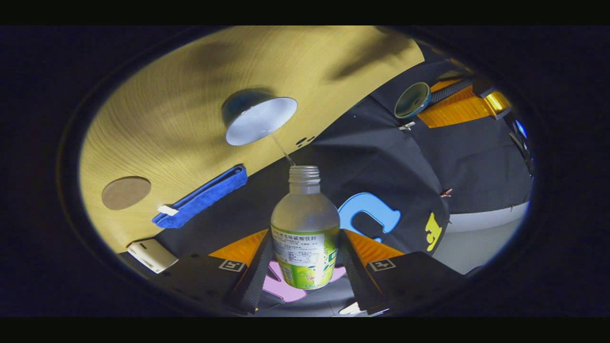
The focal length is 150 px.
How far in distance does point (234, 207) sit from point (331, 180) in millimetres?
407

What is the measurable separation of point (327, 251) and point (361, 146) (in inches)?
25.06

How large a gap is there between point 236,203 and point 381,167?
2.103ft

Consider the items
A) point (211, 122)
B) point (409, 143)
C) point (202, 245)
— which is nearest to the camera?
point (211, 122)

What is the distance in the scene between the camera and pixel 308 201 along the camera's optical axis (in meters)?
0.120

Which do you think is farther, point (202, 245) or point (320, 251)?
point (202, 245)

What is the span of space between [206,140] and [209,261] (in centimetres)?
19.7

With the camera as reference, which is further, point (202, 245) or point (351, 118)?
point (351, 118)

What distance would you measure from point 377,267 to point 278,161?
56.1 cm

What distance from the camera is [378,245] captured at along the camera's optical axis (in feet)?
0.320

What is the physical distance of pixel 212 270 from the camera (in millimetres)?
54

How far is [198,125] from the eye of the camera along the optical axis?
129 millimetres

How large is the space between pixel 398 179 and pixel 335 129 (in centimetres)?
41.9

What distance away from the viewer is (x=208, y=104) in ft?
0.363

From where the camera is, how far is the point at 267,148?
1.320 feet

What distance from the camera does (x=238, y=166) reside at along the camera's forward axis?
0.361m

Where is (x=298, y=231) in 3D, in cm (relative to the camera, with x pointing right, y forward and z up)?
(-0.6, 10.8, -4.3)

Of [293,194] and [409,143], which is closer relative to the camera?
[293,194]

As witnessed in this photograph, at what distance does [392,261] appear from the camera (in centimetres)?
6.5

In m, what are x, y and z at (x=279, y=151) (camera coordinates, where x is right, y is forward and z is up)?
(-0.092, 0.502, 0.126)

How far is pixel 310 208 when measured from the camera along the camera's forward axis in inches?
4.59

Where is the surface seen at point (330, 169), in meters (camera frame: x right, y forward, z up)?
(0.110, 0.637, 0.066)

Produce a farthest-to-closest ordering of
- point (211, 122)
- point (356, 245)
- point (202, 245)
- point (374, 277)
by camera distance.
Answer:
point (202, 245), point (211, 122), point (356, 245), point (374, 277)
